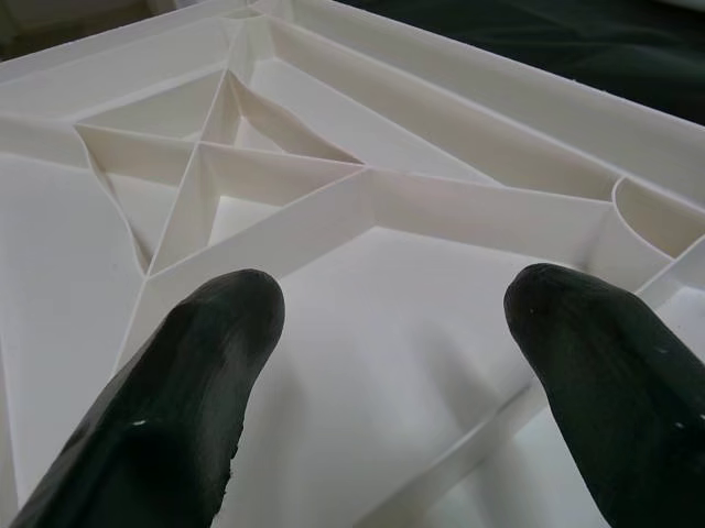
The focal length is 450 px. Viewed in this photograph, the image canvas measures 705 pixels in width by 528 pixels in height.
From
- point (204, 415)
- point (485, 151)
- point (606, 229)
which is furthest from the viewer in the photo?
point (485, 151)

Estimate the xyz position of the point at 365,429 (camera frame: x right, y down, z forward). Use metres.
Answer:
(0.003, 0.051, 0.136)

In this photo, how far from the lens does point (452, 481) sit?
12.2cm

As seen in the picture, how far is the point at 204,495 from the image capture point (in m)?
0.06

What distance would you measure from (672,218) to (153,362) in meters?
0.17

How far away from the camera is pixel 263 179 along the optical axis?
206 mm

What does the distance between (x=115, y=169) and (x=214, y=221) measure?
7.2cm

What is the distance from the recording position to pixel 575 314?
0.08m

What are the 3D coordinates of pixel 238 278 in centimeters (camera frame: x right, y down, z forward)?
(-2.4, 0.3, 9.2)

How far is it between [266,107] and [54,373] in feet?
0.56

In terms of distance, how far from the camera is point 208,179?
20.9 cm

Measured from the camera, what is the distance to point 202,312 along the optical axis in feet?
0.23

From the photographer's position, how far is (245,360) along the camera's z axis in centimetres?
8.1

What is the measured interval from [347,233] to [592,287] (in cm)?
11.8

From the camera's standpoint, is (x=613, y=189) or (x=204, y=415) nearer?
(x=204, y=415)

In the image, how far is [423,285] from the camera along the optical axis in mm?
178

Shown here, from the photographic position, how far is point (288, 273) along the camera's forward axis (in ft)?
0.60

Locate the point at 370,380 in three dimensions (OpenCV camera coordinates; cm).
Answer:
(0.5, 3.9, 14.9)

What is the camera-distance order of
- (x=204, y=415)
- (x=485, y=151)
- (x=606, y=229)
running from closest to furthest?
(x=204, y=415) → (x=606, y=229) → (x=485, y=151)

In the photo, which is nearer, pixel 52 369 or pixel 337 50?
pixel 52 369

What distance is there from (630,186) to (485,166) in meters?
0.07

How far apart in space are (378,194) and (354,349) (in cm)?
6.7
